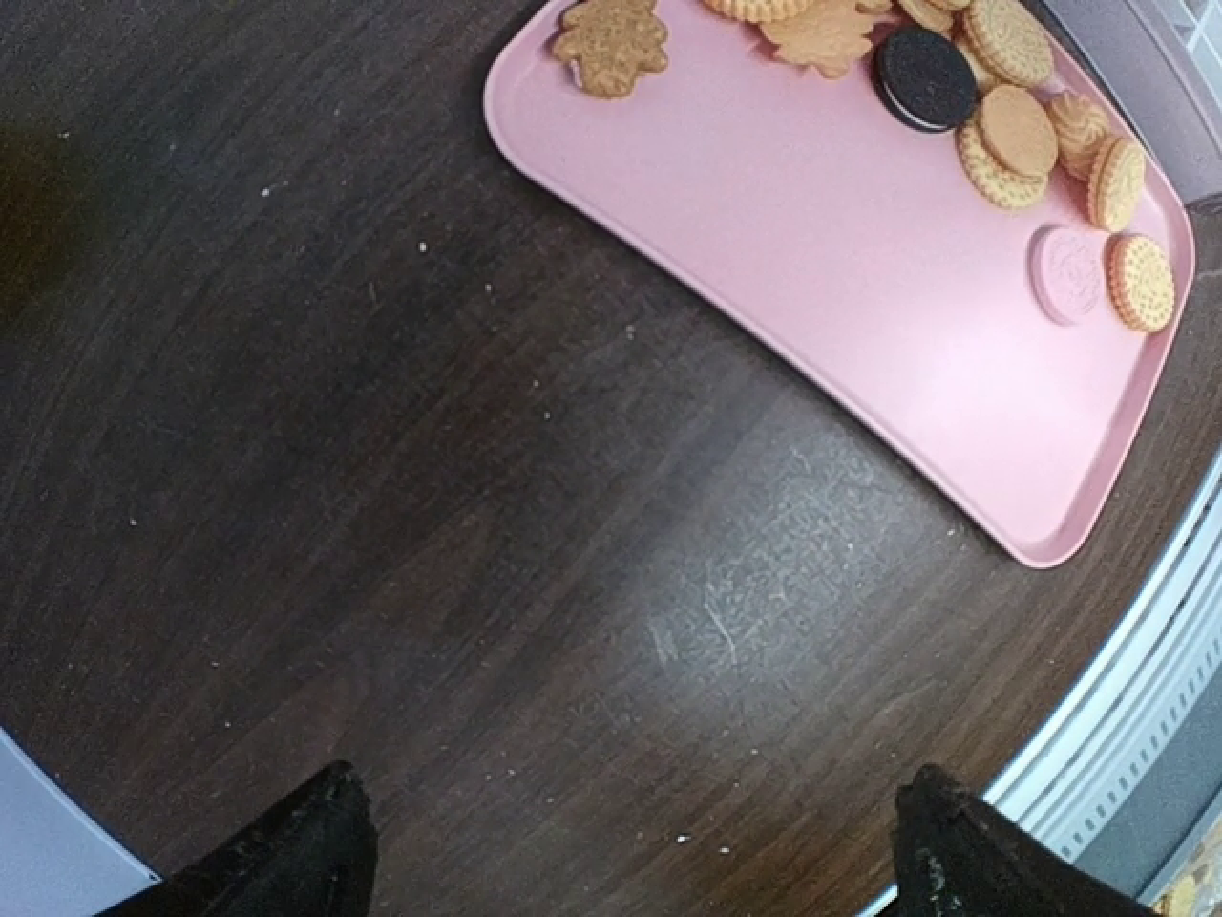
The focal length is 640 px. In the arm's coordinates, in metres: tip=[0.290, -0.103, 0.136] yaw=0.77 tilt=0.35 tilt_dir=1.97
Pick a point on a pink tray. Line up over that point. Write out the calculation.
Pink tray: at (829, 224)
Going straight down, the gripper lands at: (585, 594)
Offset right in the picture ~ 0.088 m
Offset up in the picture ~ 0.134 m
Picture right, in the arm's axes = (cos(yaw), sin(yaw)) = (cos(0.77), sin(0.77)) = (0.718, 0.696)
Picture up, in the arm's axes = (-sin(yaw), cos(yaw)) = (-0.696, 0.718)
Move = offset right * picture right + offset up * picture up = 0.088 * (0.718, 0.696) + 0.134 * (-0.696, 0.718) = (-0.030, 0.157) m
Target = tip + move = (0.290, -0.103) + (-0.030, 0.157) = (0.260, 0.054) m
Distance to move = sqrt((-0.030)**2 + 0.157**2) = 0.160 m
Lined up before moving (within 0.02 m)? 0.160 >= 0.02, so no
